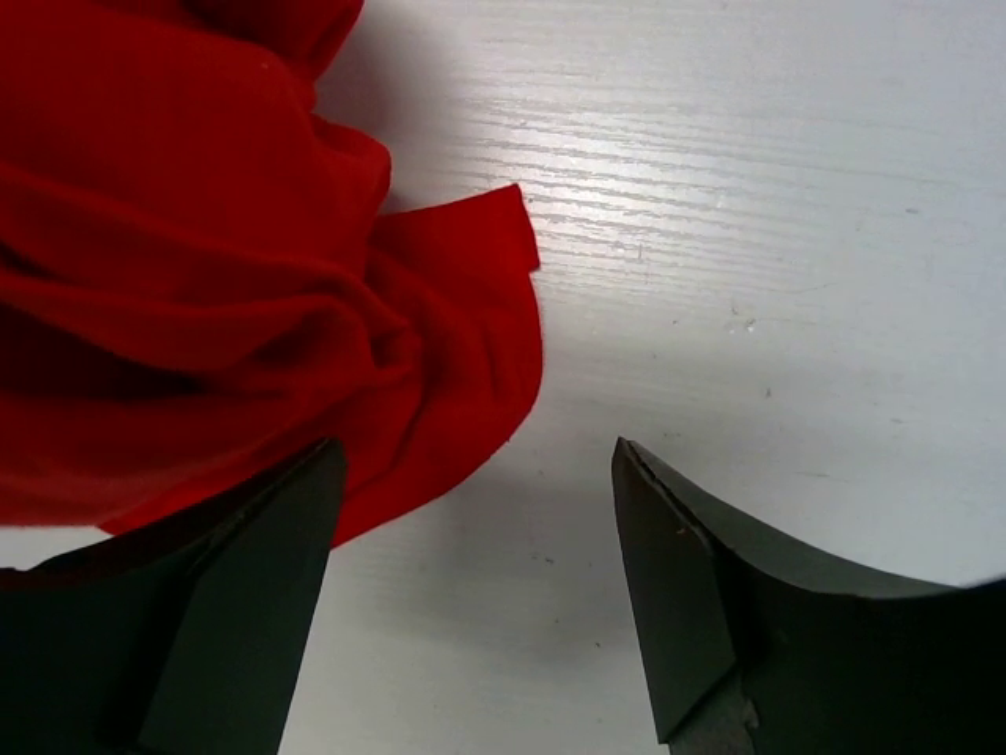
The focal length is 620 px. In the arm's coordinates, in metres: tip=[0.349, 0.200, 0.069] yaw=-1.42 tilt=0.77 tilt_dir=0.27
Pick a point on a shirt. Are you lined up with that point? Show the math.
Shirt: pixel (205, 268)
Going straight down, the gripper lands at: (503, 418)
Gap right in the picture ≈ -0.034 m
Gap up in the picture ≈ 0.041 m
Picture right, in the arm's axes = (cos(yaw), sin(yaw)) = (cos(-1.42), sin(-1.42)) = (0.150, -0.989)
Picture up, in the arm's axes = (-sin(yaw), cos(yaw)) = (0.989, 0.150)
Move = gap right · picture right + gap up · picture up = -0.034 · (0.150, -0.989) + 0.041 · (0.989, 0.150) = (0.035, 0.040) m
New position = tip + move = (0.349, 0.200) + (0.035, 0.040) = (0.384, 0.240) m
Distance to move = √(0.035² + 0.040²) = 0.053 m
Lined up (within 0.02 m)? 0.053 ≥ 0.02, so no
